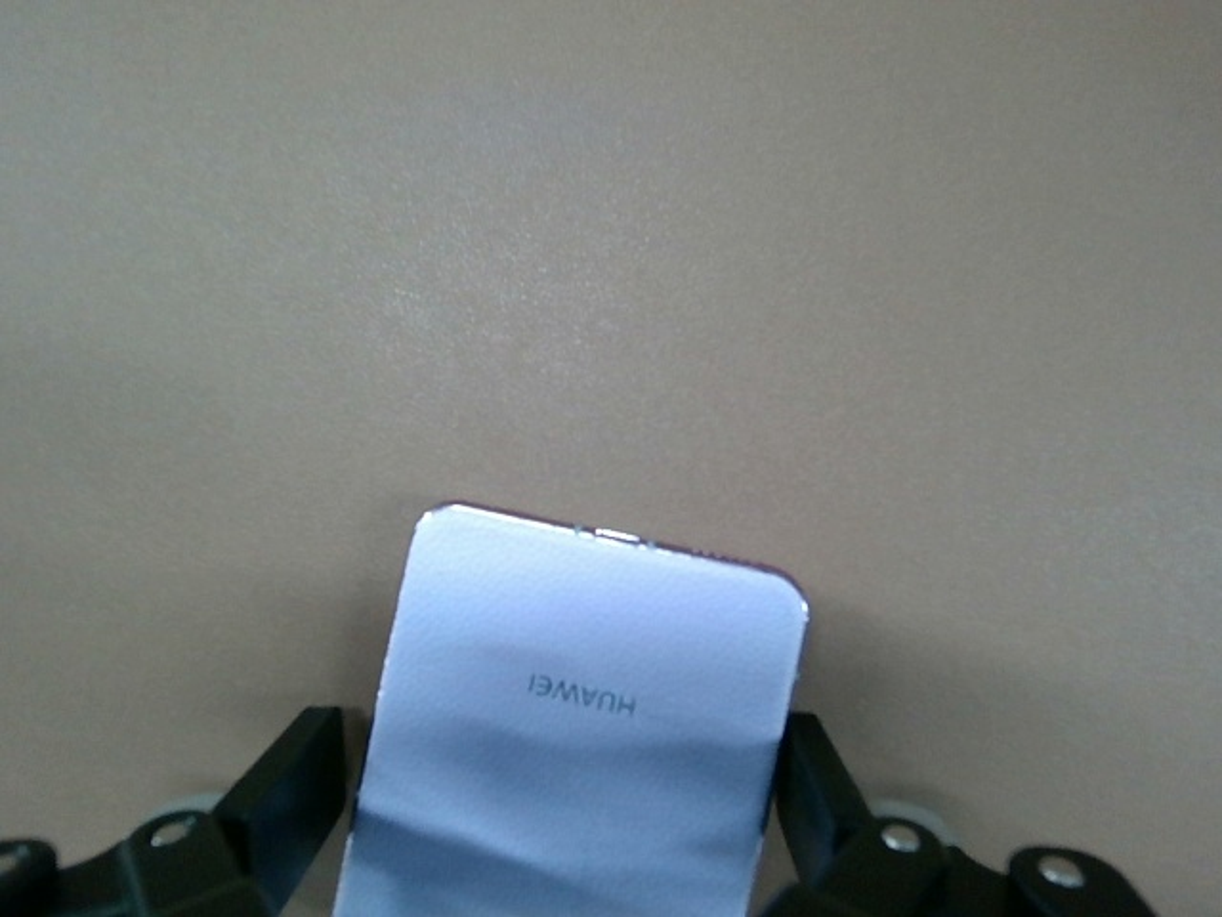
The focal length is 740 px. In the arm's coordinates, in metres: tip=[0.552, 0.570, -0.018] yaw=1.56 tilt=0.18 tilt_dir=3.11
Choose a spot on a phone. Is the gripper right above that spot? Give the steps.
Phone: pixel (583, 696)
Going straight down, the gripper lands at: (567, 730)
Error right in the picture ≈ 0.005 m
Error up in the picture ≈ 0.015 m
Picture right, in the arm's axes = (cos(yaw), sin(yaw)) = (cos(1.56), sin(1.56)) = (0.011, 1.000)
Picture up, in the arm's axes = (-sin(yaw), cos(yaw)) = (-1.000, 0.011)
Move = error right × picture right + error up × picture up = 0.005 × (0.011, 1.000) + 0.015 × (-1.000, 0.011) = (-0.015, 0.005) m
New position = tip + move = (0.552, 0.570) + (-0.015, 0.005) = (0.537, 0.575) m
Distance to move = √((-0.015)² + 0.005²) = 0.016 m
Lined up (within 0.02 m)? 0.016 < 0.02, so yes
